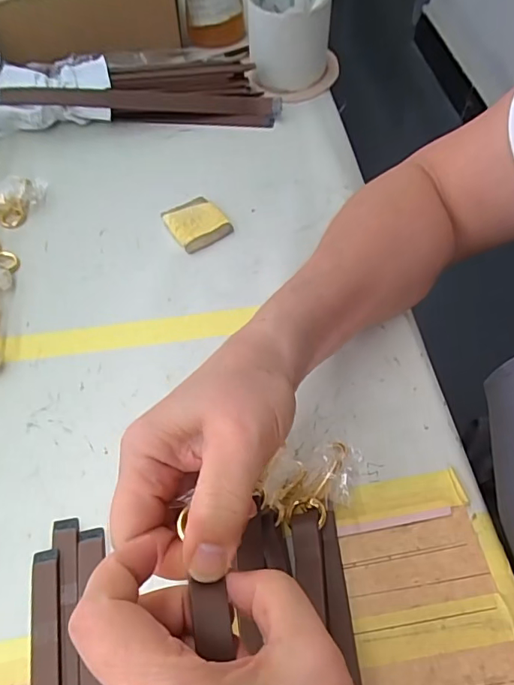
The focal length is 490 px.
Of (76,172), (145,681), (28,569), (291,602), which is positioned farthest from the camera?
(76,172)

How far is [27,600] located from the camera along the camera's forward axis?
259 mm

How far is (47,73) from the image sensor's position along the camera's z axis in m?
0.54

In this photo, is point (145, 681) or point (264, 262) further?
point (264, 262)

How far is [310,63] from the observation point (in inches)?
24.19

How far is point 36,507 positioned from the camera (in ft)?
0.97

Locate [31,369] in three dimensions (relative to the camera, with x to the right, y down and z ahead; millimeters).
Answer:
(-167, 22, 362)

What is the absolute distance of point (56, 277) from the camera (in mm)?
426

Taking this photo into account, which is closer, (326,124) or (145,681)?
(145,681)

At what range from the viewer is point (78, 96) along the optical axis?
525 millimetres

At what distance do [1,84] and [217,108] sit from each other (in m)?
0.21

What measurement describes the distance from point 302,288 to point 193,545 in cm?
15.2

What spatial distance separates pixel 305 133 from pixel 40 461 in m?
0.41

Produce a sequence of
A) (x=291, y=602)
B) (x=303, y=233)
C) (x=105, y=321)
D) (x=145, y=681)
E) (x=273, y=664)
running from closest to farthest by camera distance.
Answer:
(x=145, y=681)
(x=273, y=664)
(x=291, y=602)
(x=105, y=321)
(x=303, y=233)

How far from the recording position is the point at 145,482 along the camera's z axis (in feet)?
0.67

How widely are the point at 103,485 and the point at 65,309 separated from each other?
16.0cm

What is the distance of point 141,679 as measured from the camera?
129 mm

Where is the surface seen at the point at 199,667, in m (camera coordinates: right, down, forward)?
(-0.018, 0.099, 0.135)

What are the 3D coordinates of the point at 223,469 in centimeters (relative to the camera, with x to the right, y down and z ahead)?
(-1.4, 5.2, 19.3)

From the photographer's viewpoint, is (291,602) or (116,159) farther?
(116,159)

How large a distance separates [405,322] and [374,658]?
229 millimetres

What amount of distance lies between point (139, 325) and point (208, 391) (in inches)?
7.44

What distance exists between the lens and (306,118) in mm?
563
